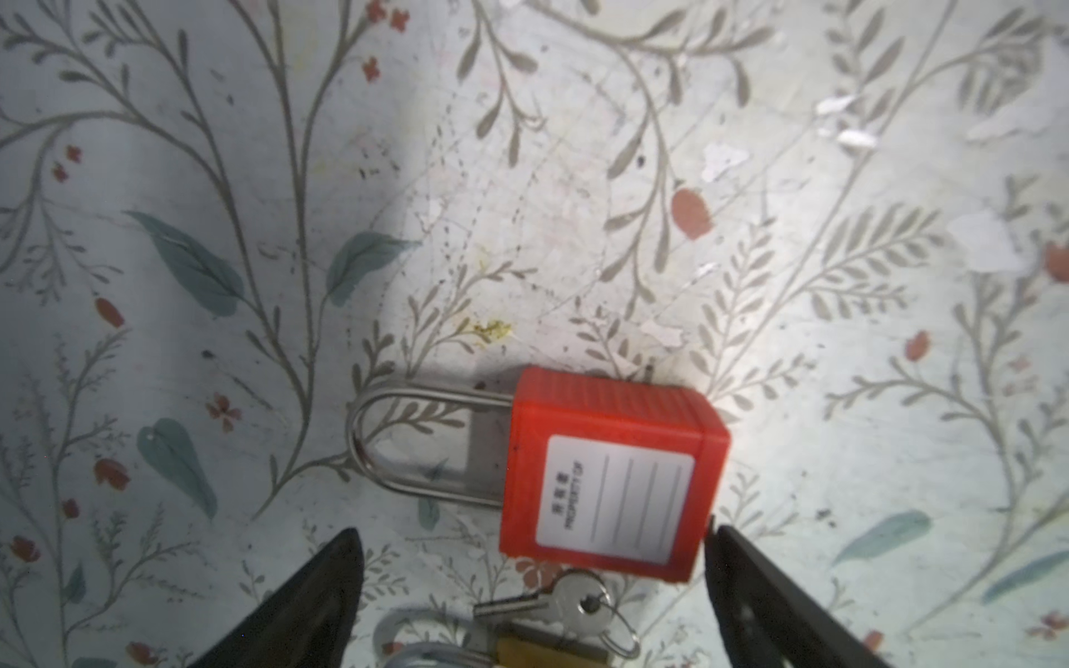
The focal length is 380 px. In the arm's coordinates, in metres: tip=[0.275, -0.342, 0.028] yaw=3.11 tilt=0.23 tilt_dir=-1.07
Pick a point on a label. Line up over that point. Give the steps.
Label: at (614, 490)
Spot straight below the gripper: (531, 551)
Gap right in the image ~ 0.018 m
Gap up in the image ~ 0.022 m
Image right, in the arm's axes = (cos(yaw), sin(yaw)) = (cos(3.11), sin(3.11)) = (-1.000, 0.032)
Image up, in the arm's axes = (-sin(yaw), cos(yaw)) = (-0.032, -1.000)
Move = gap right * image right + gap up * image up = 0.018 * (-1.000, 0.032) + 0.022 * (-0.032, -1.000) = (-0.019, -0.021) m
Goal = tip + move = (0.275, -0.342) + (-0.019, -0.021) = (0.256, -0.363) m
Distance to move = sqrt((-0.019)**2 + (-0.021)**2) = 0.028 m
Already lined up (within 0.02 m)? 0.028 >= 0.02, so no
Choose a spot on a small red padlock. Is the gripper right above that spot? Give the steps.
Small red padlock: at (618, 451)
Spot straight below the gripper: (531, 551)
Gap right in the image ~ 0.019 m
Gap up in the image ~ 0.031 m
Image right, in the arm's axes = (cos(yaw), sin(yaw)) = (cos(3.11), sin(3.11)) = (-1.000, 0.032)
Image up, in the arm's axes = (-sin(yaw), cos(yaw)) = (-0.032, -1.000)
Move = gap right * image right + gap up * image up = 0.019 * (-1.000, 0.032) + 0.031 * (-0.032, -1.000) = (-0.020, -0.030) m
Goal = tip + move = (0.275, -0.342) + (-0.020, -0.030) = (0.255, -0.372) m
Distance to move = sqrt((-0.020)**2 + (-0.030)**2) = 0.036 m
Lined up (within 0.02 m)? 0.036 >= 0.02, so no
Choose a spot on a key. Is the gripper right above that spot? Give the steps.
Key: at (577, 604)
Spot straight below the gripper: (531, 551)
Gap right in the image ~ 0.012 m
Gap up in the image ~ -0.033 m
Image right, in the arm's axes = (cos(yaw), sin(yaw)) = (cos(3.11), sin(3.11)) = (-1.000, 0.032)
Image up, in the arm's axes = (-sin(yaw), cos(yaw)) = (-0.032, -1.000)
Move = gap right * image right + gap up * image up = 0.012 * (-1.000, 0.032) + (-0.033) * (-0.032, -1.000) = (-0.011, 0.033) m
Goal = tip + move = (0.275, -0.342) + (-0.011, 0.033) = (0.264, -0.309) m
Distance to move = sqrt((-0.011)**2 + 0.033**2) = 0.035 m
Lined up (within 0.02 m)? 0.035 >= 0.02, so no
